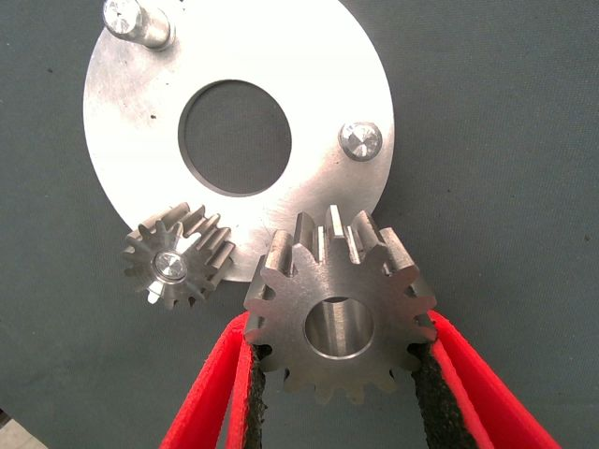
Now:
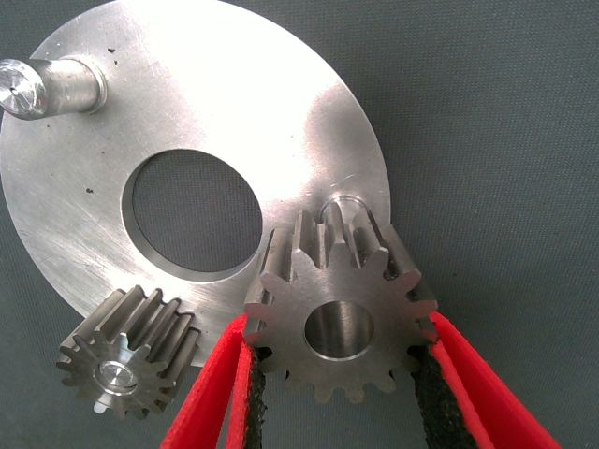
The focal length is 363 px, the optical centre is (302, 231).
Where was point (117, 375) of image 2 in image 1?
[170, 265]
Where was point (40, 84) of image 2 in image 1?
[139, 11]
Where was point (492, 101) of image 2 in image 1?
[476, 40]
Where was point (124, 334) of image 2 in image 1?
[180, 223]
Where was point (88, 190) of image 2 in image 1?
[152, 116]
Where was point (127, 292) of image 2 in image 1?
[175, 207]
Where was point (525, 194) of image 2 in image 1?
[507, 119]
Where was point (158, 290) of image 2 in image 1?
[202, 206]
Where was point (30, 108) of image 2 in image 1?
[128, 30]
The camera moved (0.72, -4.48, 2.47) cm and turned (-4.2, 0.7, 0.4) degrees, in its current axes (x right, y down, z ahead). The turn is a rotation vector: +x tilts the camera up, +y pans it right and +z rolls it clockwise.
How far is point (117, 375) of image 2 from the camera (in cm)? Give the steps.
Match in image 1: (170, 265)
Lens distortion: small
Corrected for the turn = (170, 265) rotated by (4.2, -0.7, -0.4) degrees = (166, 239)
Shift in y = 239 - 375 = -136 px
Pixels from centre = 239 - 231 = 8 px
Depth = (focal length * move down - pixels from centre * move ahead) / shift = (363 * (-4.48) - 8 * 2.47) / (-136) = (-1626.24 - 19.76) / (-136) = -1646 / (-136) = 12.1 cm
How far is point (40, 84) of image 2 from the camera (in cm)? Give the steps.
Match in image 1: (139, 11)
Lens distortion: small
Corrected for the turn = (139, 11) rotated by (4.2, -0.7, -0.4) degrees = (124, -27)
Shift in y = -27 - 84 = -111 px
Pixels from centre = -27 - 231 = -258 px
Depth = (focal length * move down - pixels from centre * move ahead) / shift = (363 * (-4.48) - (-258) * 2.47) / (-111) = (-1626.24 - (-637.26)) / (-111) = -988.98 / (-111) = 8.9 cm
